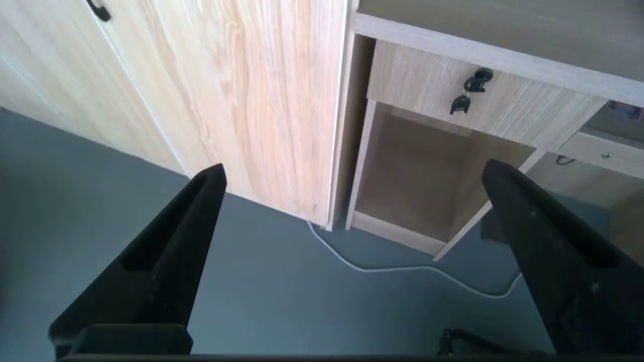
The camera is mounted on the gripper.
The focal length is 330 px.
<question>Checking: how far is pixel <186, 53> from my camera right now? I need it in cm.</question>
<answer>53.4 cm</answer>
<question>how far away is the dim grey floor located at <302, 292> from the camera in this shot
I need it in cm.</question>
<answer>90.2 cm</answer>
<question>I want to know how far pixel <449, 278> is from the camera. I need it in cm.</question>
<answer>93.2 cm</answer>
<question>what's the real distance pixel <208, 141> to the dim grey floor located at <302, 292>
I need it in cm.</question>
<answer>46.8 cm</answer>
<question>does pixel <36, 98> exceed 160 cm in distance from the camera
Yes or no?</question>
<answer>no</answer>
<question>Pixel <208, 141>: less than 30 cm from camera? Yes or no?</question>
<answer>no</answer>
